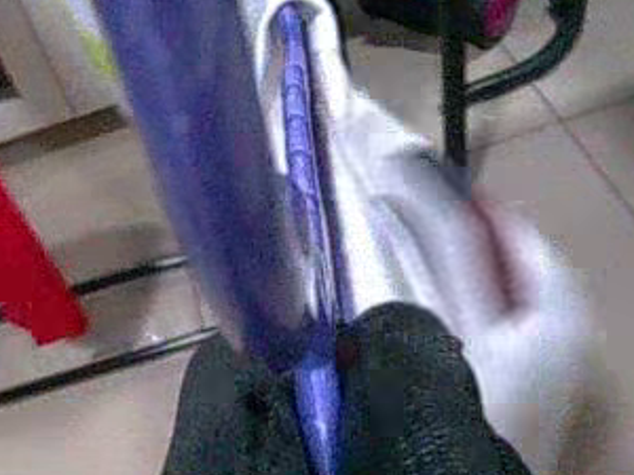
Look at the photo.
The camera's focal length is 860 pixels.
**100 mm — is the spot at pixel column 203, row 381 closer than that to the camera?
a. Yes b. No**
a

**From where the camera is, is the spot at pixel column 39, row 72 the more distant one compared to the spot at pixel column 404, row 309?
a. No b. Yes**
b

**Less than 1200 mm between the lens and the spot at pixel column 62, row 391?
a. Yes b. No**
a

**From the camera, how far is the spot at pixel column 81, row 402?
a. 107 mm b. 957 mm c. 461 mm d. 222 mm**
b

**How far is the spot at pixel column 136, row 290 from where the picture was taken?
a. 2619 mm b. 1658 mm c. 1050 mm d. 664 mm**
c

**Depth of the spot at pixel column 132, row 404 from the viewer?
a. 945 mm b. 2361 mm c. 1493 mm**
a

